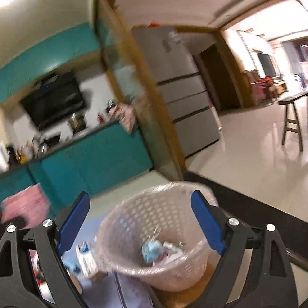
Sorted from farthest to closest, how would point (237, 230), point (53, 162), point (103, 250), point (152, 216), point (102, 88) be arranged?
point (102, 88) > point (53, 162) > point (152, 216) > point (103, 250) > point (237, 230)

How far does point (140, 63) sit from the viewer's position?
0.98 meters

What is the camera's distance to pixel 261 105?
109.13 inches

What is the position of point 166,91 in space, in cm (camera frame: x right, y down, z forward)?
(15.8, -72.5, 160.7)

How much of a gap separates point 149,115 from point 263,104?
3352mm

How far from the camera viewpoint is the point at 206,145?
1892mm

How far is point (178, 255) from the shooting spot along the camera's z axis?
0.33m

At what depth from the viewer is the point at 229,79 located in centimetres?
307.7

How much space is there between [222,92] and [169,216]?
400.9 centimetres

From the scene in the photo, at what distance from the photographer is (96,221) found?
424 mm

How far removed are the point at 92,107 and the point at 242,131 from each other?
7.518 feet

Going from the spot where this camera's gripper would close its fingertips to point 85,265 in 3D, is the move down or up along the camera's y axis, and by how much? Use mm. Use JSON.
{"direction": "down", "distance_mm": 210}

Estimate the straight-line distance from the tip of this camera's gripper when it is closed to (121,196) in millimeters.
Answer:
1492

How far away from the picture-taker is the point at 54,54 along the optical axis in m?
1.26

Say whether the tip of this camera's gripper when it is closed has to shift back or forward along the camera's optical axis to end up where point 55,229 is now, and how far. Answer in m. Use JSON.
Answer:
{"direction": "back", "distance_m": 0.068}

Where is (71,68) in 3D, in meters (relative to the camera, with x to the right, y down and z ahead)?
(-1.165, -1.252, 1.612)

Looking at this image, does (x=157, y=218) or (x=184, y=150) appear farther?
(x=184, y=150)

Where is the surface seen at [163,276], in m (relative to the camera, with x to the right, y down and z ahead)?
(0.023, 0.227, 0.200)

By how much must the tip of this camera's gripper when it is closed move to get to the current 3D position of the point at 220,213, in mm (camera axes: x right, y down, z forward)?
(54, 2, -46)

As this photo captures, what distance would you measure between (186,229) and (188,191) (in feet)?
0.49

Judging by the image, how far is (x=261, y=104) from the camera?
111.41 inches

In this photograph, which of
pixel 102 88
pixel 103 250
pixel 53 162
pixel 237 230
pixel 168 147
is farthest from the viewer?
pixel 102 88

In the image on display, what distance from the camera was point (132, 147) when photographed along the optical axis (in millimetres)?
1739

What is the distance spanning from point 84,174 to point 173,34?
2232 mm

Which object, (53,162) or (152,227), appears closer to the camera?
(152,227)

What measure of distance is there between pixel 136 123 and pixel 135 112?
6.66 inches

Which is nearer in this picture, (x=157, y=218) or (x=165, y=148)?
(x=157, y=218)
